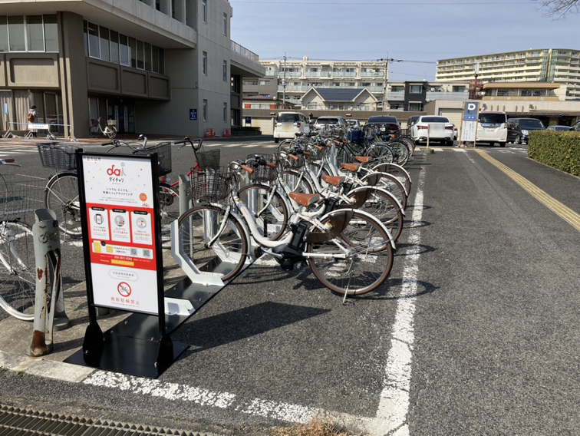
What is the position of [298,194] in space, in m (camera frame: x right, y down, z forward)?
(0.08, -0.21, 4.13)

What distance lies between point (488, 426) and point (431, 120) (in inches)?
827

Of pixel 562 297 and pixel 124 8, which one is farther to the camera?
pixel 124 8

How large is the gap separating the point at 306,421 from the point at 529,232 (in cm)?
510

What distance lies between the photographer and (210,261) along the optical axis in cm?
469

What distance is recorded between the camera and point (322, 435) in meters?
2.25

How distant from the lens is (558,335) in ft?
10.9

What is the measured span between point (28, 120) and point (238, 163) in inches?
825

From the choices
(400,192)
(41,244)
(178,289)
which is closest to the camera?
(41,244)

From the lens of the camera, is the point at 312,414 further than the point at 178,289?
No

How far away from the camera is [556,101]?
204 feet

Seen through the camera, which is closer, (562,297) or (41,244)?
(41,244)

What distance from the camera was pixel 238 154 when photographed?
1623 cm

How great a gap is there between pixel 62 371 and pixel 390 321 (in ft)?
7.54

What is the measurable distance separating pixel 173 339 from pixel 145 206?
41.0 inches

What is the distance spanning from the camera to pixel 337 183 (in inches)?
188

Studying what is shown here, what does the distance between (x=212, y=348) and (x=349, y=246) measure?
1621mm

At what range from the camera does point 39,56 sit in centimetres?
2208

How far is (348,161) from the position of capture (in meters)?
9.49

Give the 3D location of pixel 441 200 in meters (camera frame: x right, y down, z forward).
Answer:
(2.81, -0.32, 8.55)

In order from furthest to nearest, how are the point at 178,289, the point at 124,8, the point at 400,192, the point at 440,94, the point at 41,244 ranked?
the point at 440,94, the point at 124,8, the point at 400,192, the point at 178,289, the point at 41,244

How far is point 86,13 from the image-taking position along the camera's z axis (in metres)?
21.9

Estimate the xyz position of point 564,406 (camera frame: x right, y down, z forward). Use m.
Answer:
(1.49, 1.02, 2.51)
